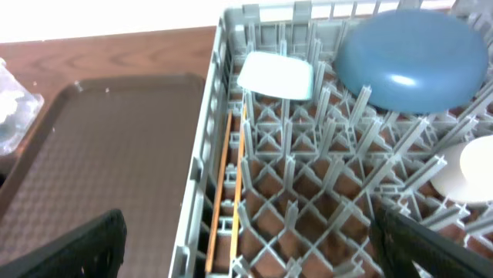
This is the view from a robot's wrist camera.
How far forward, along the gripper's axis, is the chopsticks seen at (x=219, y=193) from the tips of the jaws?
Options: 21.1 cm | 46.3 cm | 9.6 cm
21.1 cm
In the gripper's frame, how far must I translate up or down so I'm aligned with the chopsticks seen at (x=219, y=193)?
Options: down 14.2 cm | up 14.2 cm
down 14.2 cm
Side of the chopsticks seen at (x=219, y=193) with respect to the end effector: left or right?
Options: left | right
left
